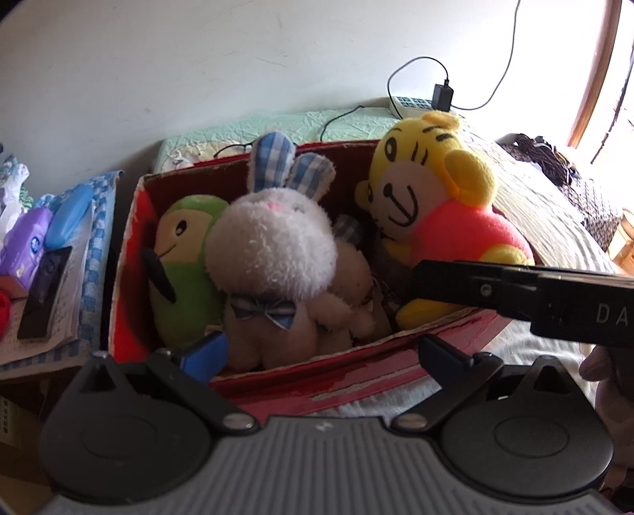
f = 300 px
<question>Between the yellow tiger at (432, 189) and the red cardboard box at (130, 253), which is further from where the shot was taken?</question>
<answer>the yellow tiger</answer>
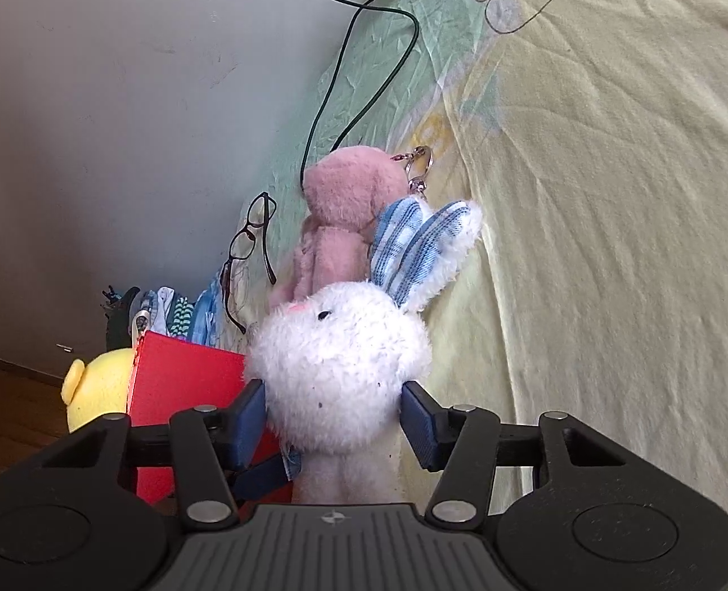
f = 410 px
<question>Between the red box at (182, 377) and the spot at (318, 564), which is further from where the shot was taken?</question>
<answer>the red box at (182, 377)</answer>
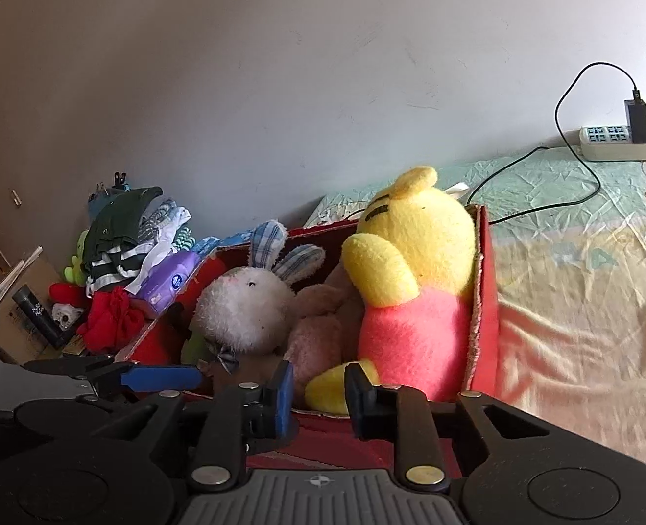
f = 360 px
<question>Between the spot at (332, 376) and the spot at (595, 59), which is further from where the shot was taken?</question>
<answer>the spot at (595, 59)</answer>
